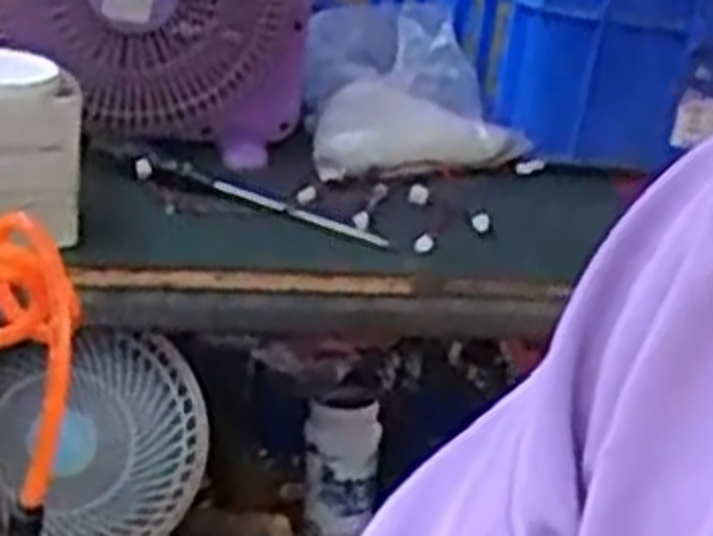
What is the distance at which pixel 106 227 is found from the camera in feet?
3.542

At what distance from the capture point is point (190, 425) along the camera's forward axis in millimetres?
1124

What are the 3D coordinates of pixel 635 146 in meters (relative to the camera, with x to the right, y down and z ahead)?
(0.265, -0.115, 1.356)

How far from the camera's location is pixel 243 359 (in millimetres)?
1377

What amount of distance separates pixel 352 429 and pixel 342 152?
0.278m

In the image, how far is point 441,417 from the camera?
5.024 feet

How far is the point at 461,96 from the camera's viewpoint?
1352 mm

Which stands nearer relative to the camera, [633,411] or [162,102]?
[633,411]

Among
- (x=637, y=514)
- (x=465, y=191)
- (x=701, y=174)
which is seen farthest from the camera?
(x=465, y=191)

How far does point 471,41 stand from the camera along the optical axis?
1.393m

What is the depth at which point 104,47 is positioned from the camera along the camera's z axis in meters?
1.151

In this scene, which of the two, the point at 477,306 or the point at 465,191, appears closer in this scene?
the point at 477,306

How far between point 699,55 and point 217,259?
0.536m

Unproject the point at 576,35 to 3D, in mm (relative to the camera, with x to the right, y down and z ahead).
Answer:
(200, -211, 1298)

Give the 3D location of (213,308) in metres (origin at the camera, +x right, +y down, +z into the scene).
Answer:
(-0.102, 0.029, 1.021)

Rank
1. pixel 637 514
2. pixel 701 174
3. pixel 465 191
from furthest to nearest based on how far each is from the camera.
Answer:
pixel 465 191, pixel 701 174, pixel 637 514

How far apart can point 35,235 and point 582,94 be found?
2.556 ft

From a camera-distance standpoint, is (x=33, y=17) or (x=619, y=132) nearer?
(x=33, y=17)

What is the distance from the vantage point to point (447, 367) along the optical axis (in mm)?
1521

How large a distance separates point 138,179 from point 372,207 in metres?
0.189

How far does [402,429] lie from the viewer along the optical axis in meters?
1.504

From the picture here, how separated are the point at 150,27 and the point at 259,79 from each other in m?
0.122

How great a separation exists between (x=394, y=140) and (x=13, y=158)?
413mm
